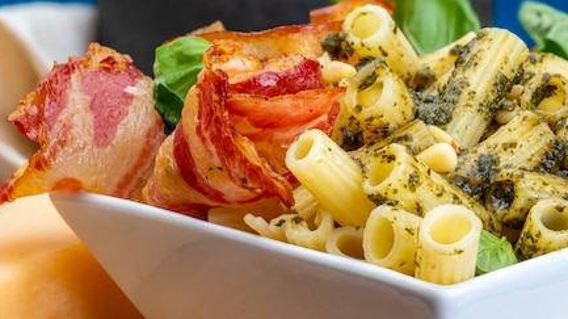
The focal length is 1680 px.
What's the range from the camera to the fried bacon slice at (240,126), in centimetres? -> around 43.7 centimetres
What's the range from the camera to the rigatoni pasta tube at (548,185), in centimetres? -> around 43.9 centimetres
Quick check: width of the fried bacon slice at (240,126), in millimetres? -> around 34 millimetres
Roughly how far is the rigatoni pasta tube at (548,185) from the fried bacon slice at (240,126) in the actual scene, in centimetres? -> around 8.2 centimetres
